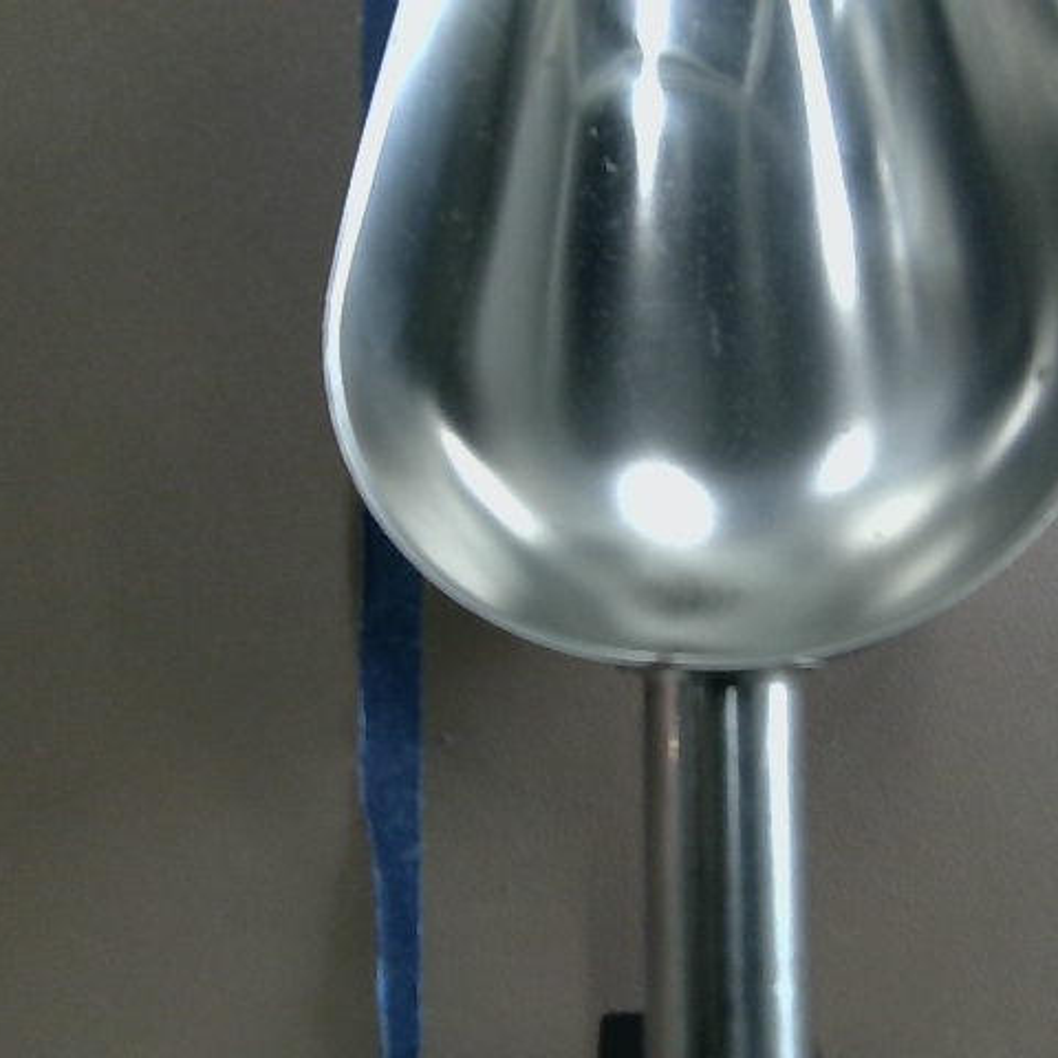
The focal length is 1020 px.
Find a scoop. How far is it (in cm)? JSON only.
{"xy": [732, 336], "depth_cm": 14.0}
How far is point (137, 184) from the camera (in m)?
0.17
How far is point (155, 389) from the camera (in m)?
0.17
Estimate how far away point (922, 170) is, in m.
0.14
